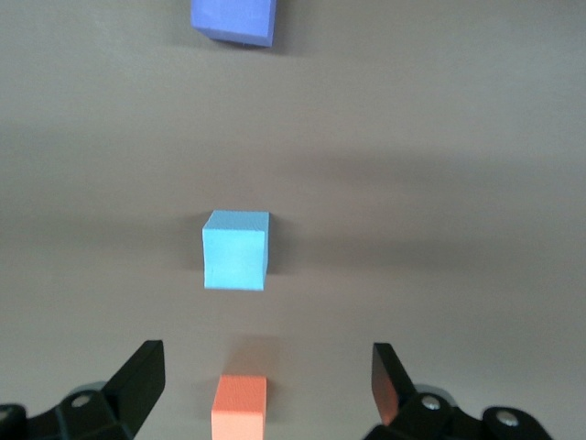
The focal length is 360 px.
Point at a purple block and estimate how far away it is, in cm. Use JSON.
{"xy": [233, 20], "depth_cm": 27.0}
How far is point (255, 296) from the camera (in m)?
0.42
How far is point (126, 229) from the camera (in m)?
0.39
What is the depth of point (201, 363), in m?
0.45
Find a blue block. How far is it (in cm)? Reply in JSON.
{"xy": [235, 250], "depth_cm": 33.6}
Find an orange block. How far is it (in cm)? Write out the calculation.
Pixel: (238, 405)
Edge pixels: (212, 407), (265, 407)
Apparent size = 265 - 212 = 53 px
Real size ≈ 6.2 cm
Depth = focal length · real size / apparent size = 360 · 6.2 / 53 = 42.1 cm
